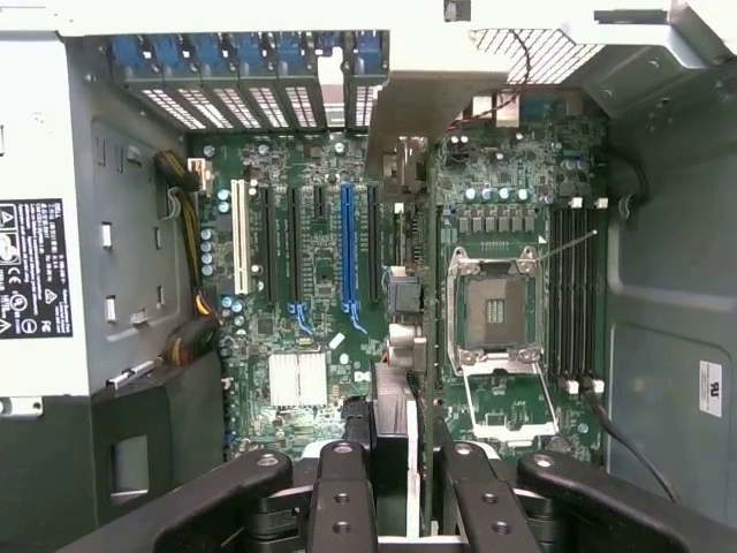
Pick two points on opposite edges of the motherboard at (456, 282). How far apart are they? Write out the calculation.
Actual size ≈ 31.7 cm
Opposite edges: (204, 282), (603, 282)
Size in pixels = 603 - 204 = 399 px
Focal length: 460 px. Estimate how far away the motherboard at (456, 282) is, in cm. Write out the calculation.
Distance from the camera = focal length * actual size / size in pixels = 460 * 31.7 / 399 = 36.5 cm
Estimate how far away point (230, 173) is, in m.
0.35
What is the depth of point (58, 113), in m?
0.20
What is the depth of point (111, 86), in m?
0.24
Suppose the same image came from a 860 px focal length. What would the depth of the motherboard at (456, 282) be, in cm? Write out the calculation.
Distance from the camera = focal length * actual size / size in pixels = 860 * 31.7 / 399 = 68.3 cm
